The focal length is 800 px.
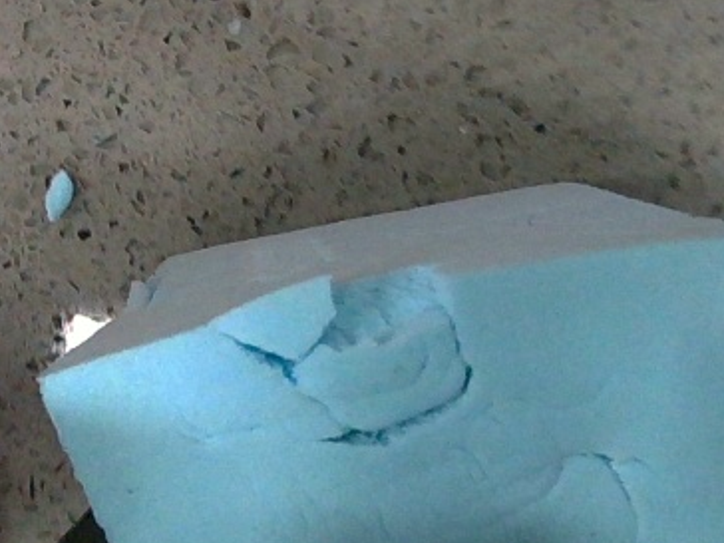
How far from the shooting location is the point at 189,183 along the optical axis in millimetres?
125

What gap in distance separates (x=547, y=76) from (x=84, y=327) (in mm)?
84

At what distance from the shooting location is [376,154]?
0.416 ft

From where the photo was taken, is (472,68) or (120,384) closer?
(120,384)

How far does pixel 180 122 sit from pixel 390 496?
77 mm

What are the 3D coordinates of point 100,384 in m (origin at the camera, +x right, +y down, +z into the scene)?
(-0.022, 0.010, 0.067)

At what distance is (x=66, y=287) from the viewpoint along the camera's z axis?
125mm

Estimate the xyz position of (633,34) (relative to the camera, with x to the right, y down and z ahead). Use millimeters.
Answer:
(44, -38, 130)

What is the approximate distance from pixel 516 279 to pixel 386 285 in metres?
0.011

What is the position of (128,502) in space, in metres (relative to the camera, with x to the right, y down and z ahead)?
(-0.020, 0.020, 0.068)

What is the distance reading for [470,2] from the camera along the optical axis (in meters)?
0.127

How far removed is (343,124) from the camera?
126mm

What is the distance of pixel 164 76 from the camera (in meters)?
0.124

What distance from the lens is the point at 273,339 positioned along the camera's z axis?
6.7 centimetres

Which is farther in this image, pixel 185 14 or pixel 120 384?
pixel 185 14

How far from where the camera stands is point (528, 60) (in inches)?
5.05

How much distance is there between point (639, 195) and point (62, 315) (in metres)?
0.095

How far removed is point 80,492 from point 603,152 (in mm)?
102

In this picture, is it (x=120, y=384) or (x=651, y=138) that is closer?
(x=120, y=384)

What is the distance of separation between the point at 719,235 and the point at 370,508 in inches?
1.48

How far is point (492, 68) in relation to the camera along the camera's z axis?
0.128 m
